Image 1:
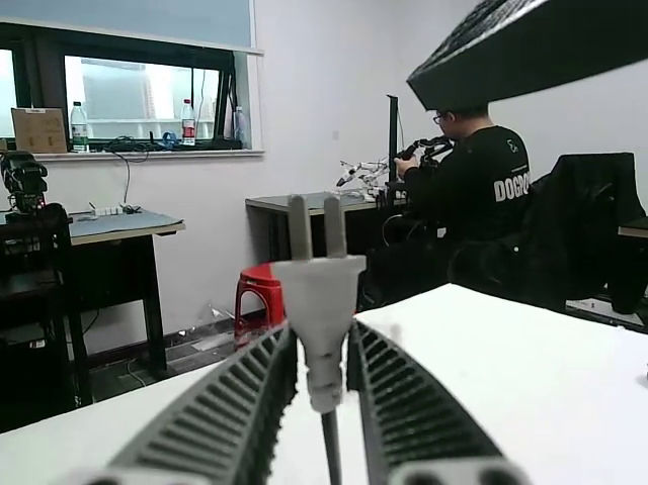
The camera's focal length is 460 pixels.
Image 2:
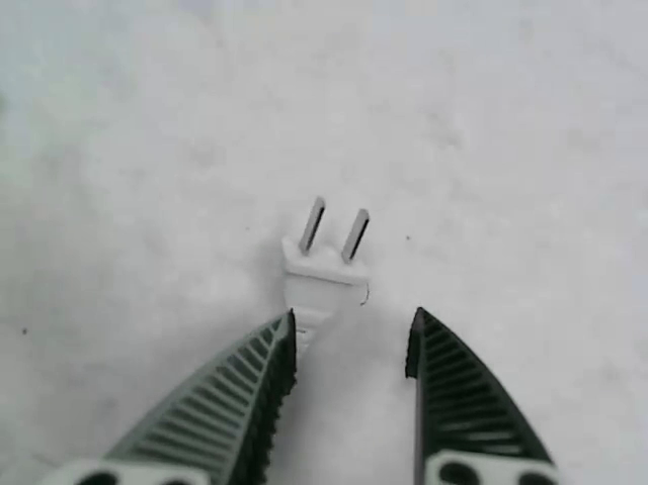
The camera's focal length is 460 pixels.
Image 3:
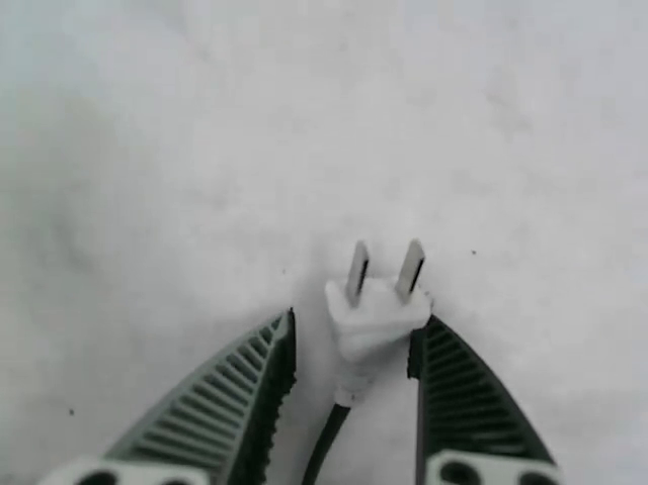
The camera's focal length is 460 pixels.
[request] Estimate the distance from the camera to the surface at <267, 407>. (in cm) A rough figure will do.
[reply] Roughly 11 cm.
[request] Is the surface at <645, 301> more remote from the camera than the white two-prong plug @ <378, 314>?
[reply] Yes.
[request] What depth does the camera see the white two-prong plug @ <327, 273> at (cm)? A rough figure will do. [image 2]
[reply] Roughly 14 cm.
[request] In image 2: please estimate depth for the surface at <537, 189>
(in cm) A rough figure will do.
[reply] Roughly 15 cm.
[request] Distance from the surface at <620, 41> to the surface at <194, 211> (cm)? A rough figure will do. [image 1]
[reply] Roughly 219 cm.
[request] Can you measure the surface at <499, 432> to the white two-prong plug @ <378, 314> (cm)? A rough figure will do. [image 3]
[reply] Roughly 4 cm.
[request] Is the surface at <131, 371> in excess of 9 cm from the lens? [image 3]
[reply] Yes.
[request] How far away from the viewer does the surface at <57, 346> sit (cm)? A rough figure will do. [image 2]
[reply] Roughly 16 cm.
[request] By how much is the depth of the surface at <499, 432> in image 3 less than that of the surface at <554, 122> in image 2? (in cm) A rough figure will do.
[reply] 7 cm.
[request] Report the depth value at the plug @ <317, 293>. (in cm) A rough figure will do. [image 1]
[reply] Roughly 12 cm.
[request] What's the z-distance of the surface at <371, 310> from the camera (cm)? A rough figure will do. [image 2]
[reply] Roughly 15 cm.
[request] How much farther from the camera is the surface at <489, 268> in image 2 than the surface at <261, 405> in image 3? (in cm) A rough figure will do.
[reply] 5 cm.
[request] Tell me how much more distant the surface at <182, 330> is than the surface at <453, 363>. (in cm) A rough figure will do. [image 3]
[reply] Roughly 5 cm.
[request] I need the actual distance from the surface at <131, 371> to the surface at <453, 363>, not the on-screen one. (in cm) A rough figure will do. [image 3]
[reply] Roughly 10 cm.
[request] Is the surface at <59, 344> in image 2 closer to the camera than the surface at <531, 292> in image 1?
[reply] Yes.
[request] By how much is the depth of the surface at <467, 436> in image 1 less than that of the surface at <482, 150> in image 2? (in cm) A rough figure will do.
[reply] 6 cm.
